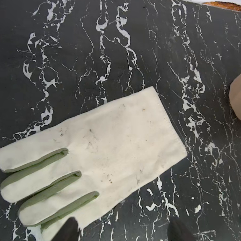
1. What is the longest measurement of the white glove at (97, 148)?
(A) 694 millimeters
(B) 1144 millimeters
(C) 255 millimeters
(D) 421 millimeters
(C)
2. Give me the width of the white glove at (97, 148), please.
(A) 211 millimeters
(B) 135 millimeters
(B)
